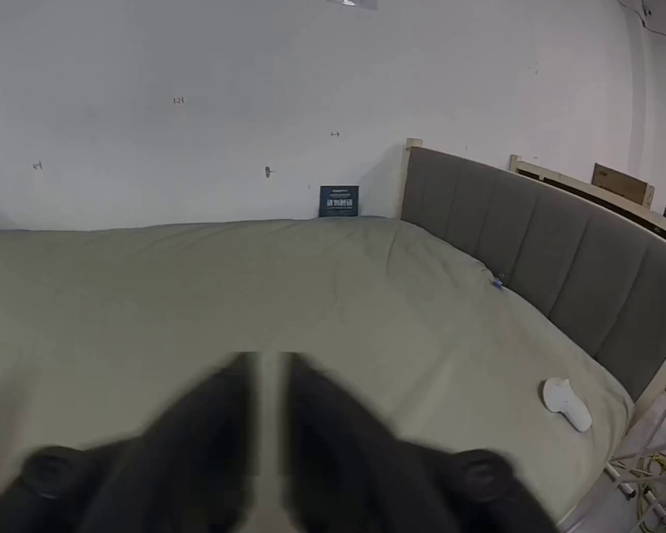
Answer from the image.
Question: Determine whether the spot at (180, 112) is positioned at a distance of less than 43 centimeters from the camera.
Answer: No.

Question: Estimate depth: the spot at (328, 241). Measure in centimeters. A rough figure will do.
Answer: I'd estimate 95 centimeters.

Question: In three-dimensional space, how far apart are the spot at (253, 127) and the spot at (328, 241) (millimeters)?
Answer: The distance is about 512 millimeters.

